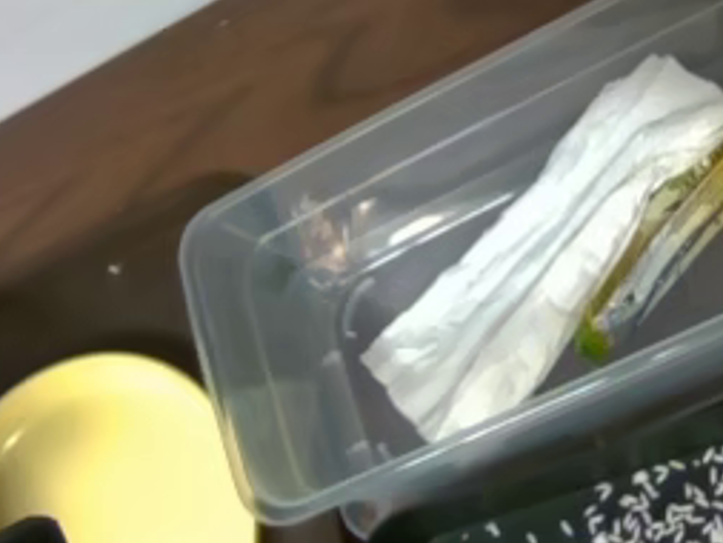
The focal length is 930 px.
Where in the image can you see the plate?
[87, 527]

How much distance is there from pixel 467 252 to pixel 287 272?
0.082 metres

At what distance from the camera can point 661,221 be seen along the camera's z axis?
37.2cm

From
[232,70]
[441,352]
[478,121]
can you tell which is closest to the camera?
[478,121]

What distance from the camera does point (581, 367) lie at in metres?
0.390

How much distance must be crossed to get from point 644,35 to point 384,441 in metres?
0.213

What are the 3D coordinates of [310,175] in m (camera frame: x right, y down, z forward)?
(-0.019, -0.039, 0.387)

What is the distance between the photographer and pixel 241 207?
38.6 centimetres

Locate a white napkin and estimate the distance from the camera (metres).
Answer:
(530, 252), 0.406 metres

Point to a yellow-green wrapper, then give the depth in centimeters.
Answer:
(698, 207), 36.9 centimeters

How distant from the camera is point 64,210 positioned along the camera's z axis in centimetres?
56.5

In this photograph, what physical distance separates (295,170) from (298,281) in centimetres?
8.0

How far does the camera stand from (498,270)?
414 mm

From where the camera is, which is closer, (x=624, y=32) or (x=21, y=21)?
(x=624, y=32)

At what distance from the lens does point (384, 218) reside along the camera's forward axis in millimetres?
446

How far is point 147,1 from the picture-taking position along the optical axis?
1.808 feet

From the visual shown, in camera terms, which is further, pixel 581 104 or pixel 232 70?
pixel 232 70

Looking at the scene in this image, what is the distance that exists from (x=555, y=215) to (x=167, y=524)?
0.243 metres

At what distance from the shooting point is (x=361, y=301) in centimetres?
45.6

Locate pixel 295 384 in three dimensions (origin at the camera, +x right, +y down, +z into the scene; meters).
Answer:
(-0.026, 0.049, 0.411)
